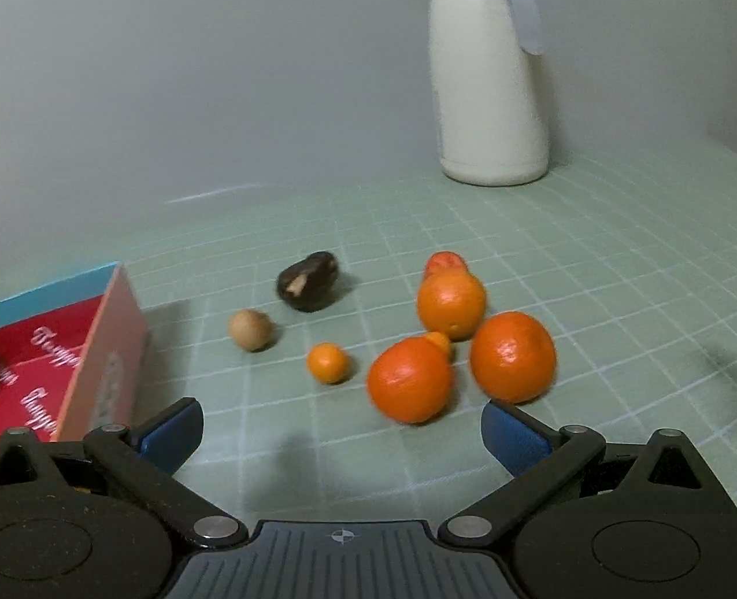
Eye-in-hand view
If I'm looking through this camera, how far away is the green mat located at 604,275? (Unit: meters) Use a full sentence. The depth of the green mat located at 604,275 is 0.277 m.
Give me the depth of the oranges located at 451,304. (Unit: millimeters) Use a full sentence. The oranges located at 451,304 has a depth from the camera of 225 mm.
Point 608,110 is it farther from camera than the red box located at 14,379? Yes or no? yes
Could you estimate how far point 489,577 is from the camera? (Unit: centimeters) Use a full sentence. Relative to the camera, point 489,577 sits at a depth of 5.0 cm.
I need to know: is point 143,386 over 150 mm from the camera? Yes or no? yes
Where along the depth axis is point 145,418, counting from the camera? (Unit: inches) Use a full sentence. From where the picture was taken, point 145,418 is about 8.5 in away.
